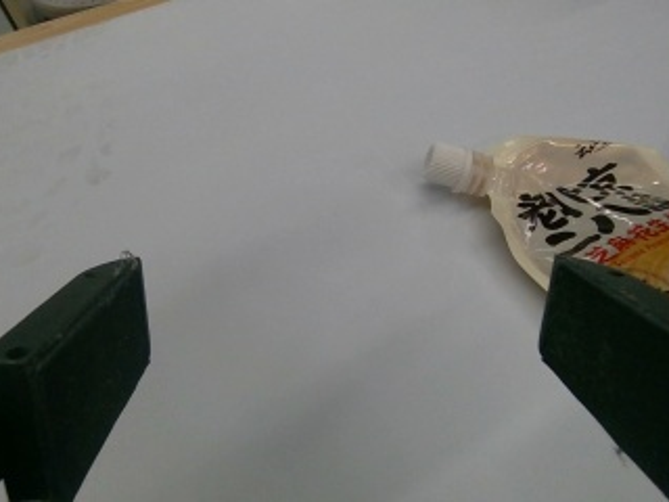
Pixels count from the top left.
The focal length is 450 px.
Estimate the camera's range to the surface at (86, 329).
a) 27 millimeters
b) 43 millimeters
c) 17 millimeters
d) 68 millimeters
d

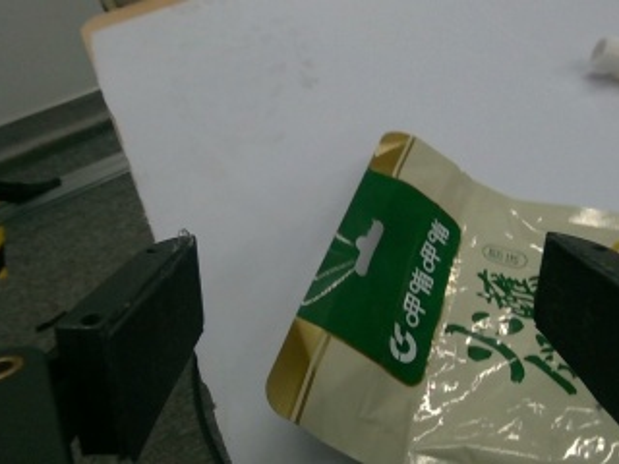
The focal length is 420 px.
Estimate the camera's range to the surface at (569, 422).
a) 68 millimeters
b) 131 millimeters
b

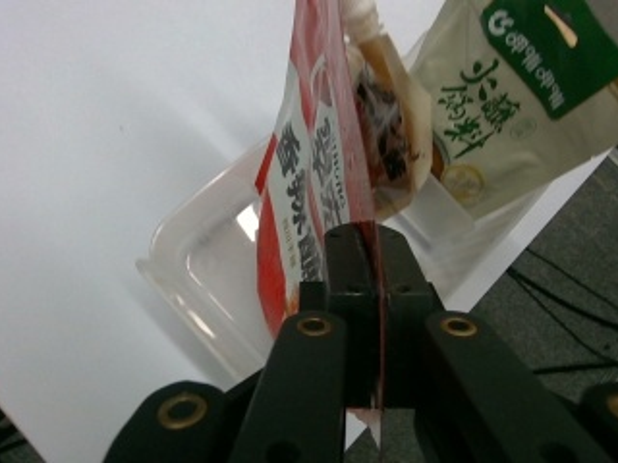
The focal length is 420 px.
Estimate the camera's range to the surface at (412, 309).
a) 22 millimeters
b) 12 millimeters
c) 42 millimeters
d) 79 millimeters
d

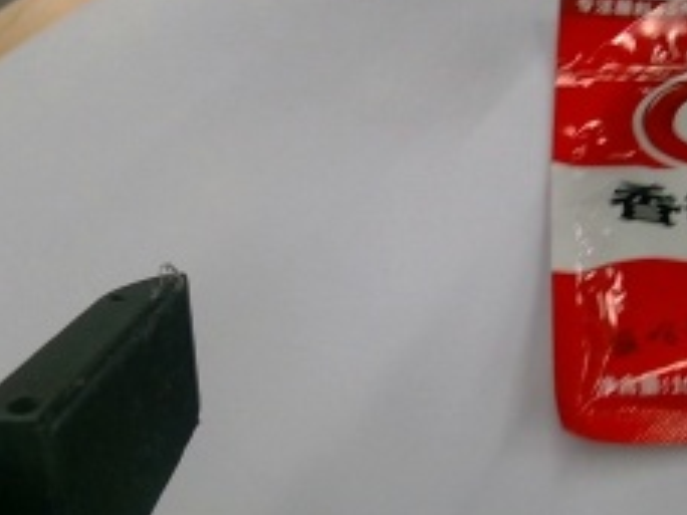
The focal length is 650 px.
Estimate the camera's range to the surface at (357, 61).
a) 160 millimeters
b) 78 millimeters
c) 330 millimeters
c

